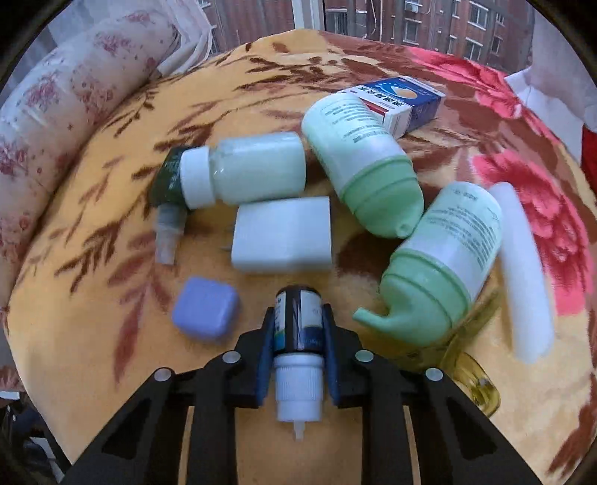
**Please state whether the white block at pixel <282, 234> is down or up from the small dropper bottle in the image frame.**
up

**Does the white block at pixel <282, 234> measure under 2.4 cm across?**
Nope

